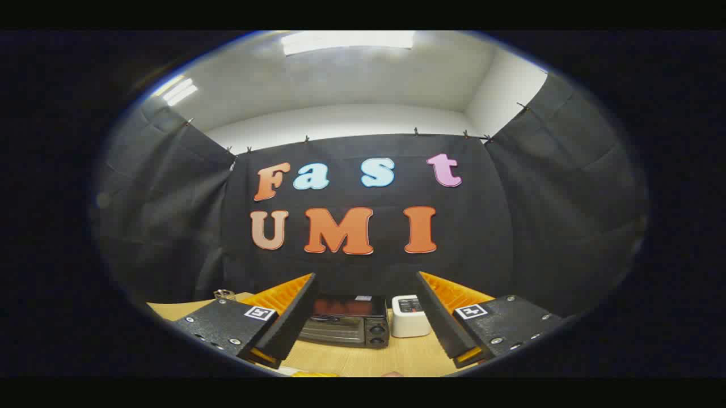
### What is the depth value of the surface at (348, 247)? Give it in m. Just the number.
0.96

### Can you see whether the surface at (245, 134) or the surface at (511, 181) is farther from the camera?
surface at (245, 134)

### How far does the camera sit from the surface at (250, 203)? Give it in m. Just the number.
1.08

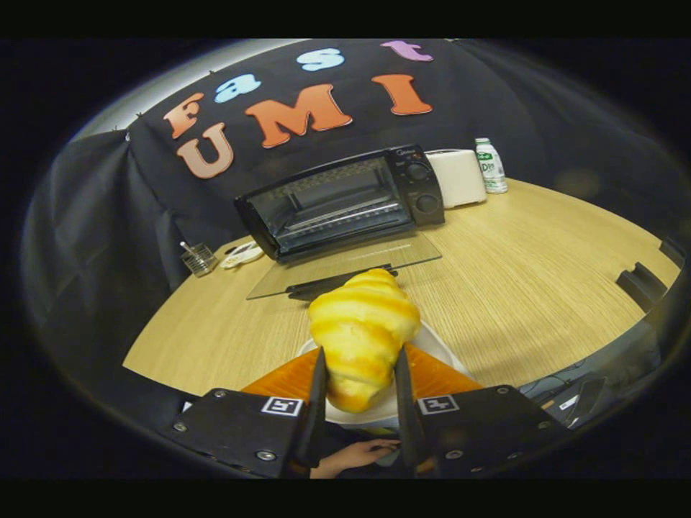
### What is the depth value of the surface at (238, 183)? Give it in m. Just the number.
0.93

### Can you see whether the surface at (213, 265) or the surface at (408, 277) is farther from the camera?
surface at (213, 265)

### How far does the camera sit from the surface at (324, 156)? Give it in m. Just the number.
0.85

